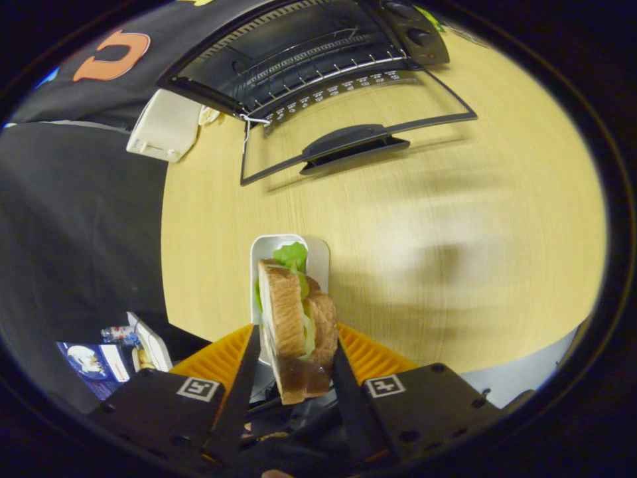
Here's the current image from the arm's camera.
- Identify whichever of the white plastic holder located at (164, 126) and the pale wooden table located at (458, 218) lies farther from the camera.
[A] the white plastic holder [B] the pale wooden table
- [A]
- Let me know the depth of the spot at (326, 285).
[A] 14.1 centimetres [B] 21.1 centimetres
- [B]
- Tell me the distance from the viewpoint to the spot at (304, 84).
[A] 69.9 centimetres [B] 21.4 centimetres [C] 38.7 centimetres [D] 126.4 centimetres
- [B]
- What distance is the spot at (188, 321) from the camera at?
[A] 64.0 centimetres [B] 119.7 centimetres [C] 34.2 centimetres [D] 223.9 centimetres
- [C]
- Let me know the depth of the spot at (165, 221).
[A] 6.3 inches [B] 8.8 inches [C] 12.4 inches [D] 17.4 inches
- [D]
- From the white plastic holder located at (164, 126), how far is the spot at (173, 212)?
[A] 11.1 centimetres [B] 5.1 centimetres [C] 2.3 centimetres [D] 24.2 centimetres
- [D]
